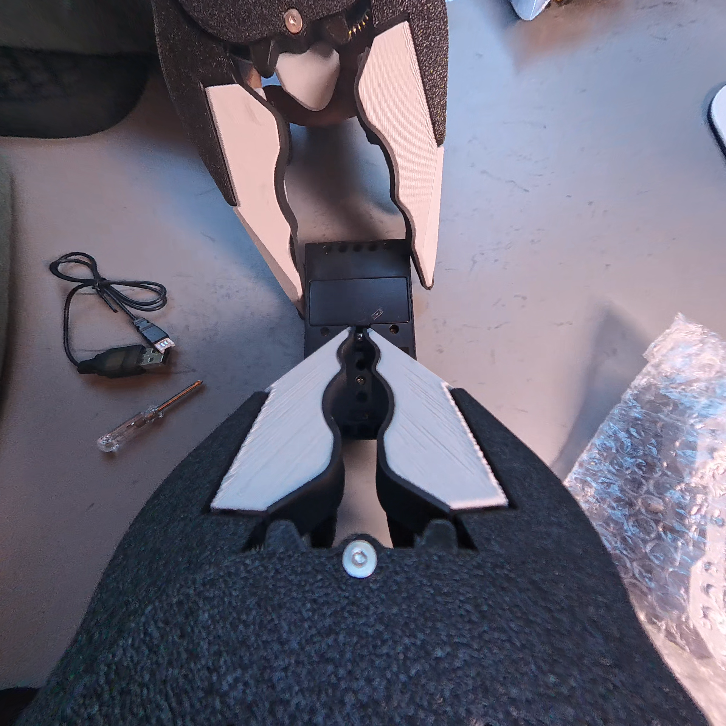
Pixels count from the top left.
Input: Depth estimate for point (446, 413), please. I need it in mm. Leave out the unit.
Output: 88
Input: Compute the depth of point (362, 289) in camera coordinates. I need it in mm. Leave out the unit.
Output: 162
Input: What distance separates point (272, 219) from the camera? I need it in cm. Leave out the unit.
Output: 14.1
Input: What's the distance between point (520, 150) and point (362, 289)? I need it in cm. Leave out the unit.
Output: 14.9
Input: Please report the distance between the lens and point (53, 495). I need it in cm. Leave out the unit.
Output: 16.6
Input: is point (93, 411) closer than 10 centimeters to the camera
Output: No
